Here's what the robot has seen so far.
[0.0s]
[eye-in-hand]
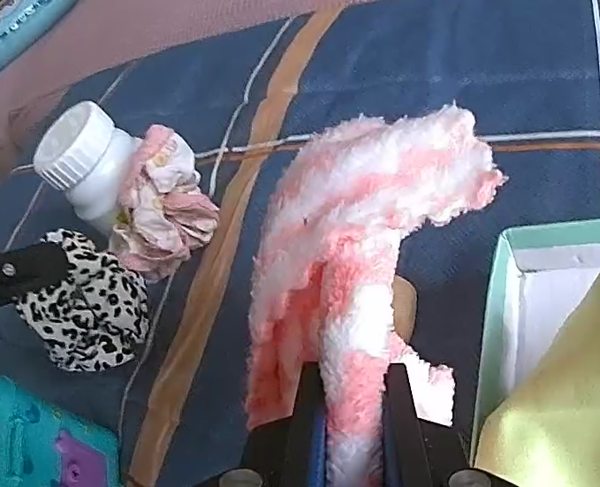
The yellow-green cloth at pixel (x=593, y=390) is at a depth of 5 inches.
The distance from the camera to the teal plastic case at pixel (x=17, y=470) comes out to 8 inches.
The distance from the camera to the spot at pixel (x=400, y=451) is 3 inches.
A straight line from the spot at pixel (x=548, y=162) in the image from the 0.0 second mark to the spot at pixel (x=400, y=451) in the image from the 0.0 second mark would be 7 inches long.
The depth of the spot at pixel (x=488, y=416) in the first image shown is 7 inches.
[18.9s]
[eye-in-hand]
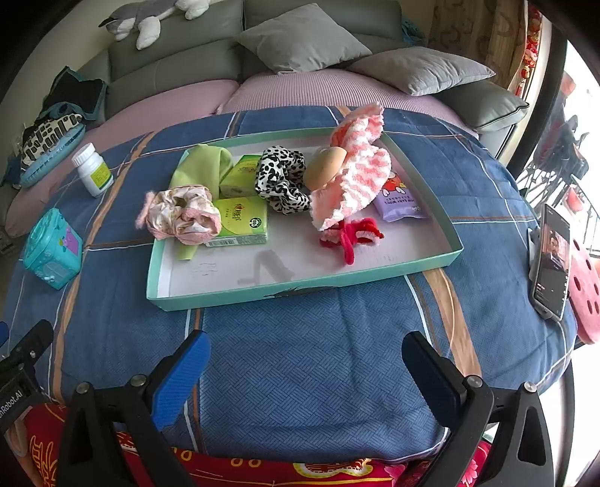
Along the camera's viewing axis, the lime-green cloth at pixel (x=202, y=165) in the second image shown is 9 inches out.
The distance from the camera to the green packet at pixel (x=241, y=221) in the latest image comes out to 8 inches.
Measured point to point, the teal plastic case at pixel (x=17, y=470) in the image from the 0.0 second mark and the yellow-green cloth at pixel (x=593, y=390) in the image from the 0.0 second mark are 9 inches apart.
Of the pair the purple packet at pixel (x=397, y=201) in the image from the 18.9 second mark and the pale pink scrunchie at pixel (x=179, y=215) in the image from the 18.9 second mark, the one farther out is the purple packet.
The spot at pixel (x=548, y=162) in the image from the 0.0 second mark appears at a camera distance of 9 inches.
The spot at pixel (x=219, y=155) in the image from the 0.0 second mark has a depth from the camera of 14 inches.
